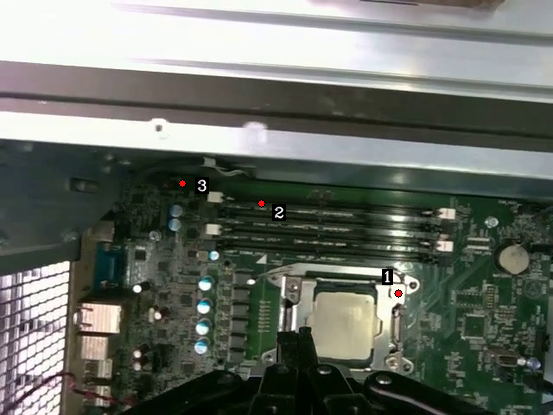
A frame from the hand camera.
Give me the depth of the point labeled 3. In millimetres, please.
Depth: 230 mm.
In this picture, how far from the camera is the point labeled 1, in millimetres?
Depth: 226 mm.
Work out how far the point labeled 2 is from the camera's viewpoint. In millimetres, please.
Approximately 229 mm.
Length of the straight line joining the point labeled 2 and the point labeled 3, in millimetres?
I'd say 54 mm.
